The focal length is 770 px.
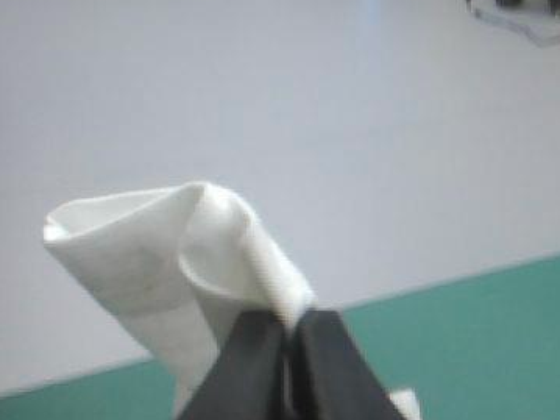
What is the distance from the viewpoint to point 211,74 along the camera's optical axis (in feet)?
9.663

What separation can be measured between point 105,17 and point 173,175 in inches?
53.86

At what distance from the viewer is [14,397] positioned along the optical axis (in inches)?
31.56

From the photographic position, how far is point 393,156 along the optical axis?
2.493 metres

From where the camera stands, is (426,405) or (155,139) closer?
(426,405)

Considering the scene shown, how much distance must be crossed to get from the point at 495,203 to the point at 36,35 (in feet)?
6.573

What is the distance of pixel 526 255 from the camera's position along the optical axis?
2098 mm

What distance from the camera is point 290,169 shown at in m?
2.393

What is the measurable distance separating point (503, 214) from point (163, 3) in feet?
6.661

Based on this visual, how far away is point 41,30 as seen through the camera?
323.5 cm

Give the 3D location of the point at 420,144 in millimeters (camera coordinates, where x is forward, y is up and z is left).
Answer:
(2574, 221, -471)

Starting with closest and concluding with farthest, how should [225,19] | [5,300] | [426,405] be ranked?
[426,405] → [5,300] → [225,19]

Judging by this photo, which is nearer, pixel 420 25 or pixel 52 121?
pixel 52 121

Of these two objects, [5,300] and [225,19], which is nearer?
[5,300]

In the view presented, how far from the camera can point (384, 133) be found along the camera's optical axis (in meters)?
2.621

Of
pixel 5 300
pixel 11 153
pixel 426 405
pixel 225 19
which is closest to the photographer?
pixel 426 405

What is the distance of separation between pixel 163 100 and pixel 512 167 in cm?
122.3

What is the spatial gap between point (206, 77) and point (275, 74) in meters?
0.267

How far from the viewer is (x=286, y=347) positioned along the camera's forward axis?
109mm

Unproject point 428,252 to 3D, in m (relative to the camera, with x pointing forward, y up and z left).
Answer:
(2.073, -0.112, -0.397)

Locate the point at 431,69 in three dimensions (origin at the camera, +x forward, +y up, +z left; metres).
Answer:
(3.107, 0.573, -0.616)

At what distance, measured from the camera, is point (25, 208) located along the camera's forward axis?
2.167 metres

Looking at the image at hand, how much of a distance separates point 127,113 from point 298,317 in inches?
103.05
